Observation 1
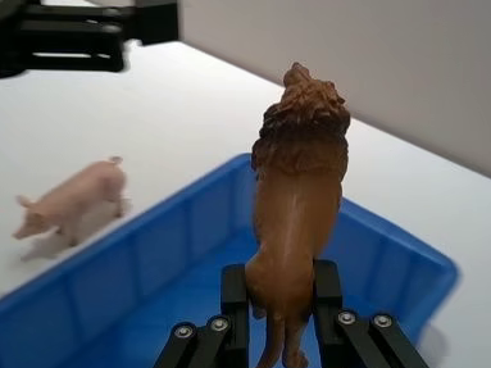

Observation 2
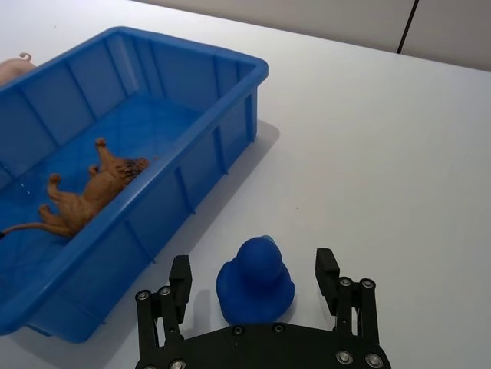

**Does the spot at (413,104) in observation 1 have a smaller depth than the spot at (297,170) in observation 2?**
No

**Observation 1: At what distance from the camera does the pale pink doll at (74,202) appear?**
38.4 cm

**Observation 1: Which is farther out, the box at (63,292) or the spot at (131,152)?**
The spot at (131,152)

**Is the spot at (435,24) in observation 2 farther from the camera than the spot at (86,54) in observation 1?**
Yes

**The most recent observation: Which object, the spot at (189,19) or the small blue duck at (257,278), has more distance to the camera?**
The spot at (189,19)

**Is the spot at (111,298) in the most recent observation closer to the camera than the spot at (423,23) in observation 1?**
Yes

